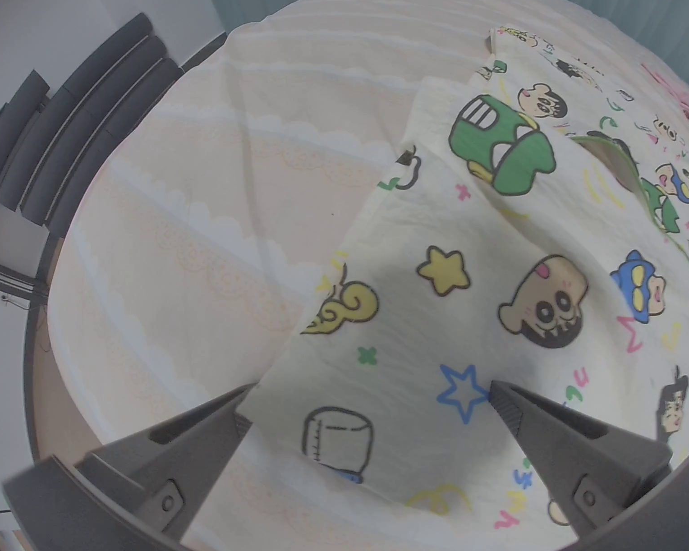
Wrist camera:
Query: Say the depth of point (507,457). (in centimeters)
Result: approx. 6.3 cm
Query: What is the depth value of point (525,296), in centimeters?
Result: approx. 8.1 cm
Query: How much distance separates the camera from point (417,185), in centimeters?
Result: approx. 9.6 cm
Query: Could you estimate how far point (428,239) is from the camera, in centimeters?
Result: approx. 9.3 cm
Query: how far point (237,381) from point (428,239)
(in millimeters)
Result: approx. 102 mm
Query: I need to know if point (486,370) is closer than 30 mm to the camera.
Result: no
